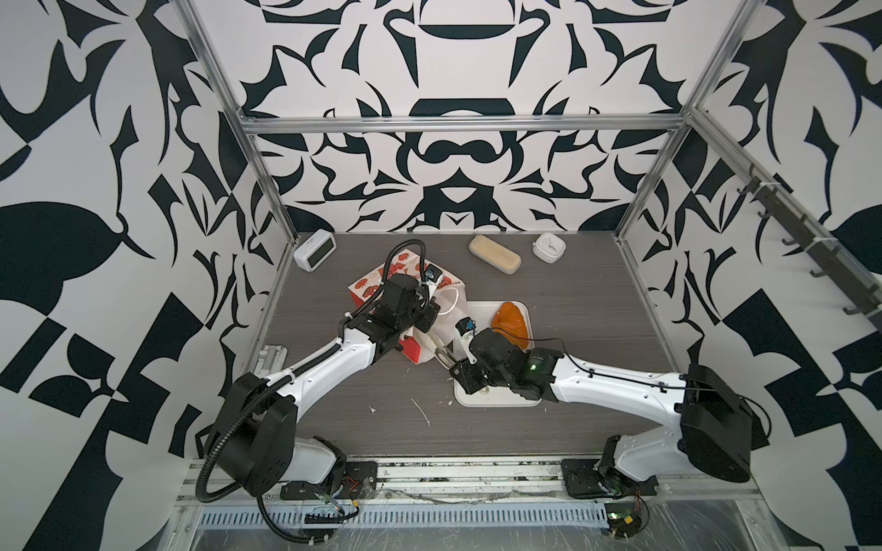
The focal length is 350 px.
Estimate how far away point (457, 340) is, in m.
0.746
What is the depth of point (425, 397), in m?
0.871
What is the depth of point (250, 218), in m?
1.040
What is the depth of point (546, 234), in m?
1.178
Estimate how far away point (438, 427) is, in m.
0.829
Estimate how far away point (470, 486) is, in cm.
74.6
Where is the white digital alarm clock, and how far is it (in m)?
(313, 253), 1.085 m
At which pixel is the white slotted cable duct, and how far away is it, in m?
(330, 515), 0.737 m
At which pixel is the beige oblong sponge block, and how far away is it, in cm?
(483, 248), 115.4 cm
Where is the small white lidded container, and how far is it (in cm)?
(548, 247), 115.3 cm
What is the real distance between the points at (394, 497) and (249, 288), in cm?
69.8
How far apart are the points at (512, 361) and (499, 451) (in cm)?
30.6
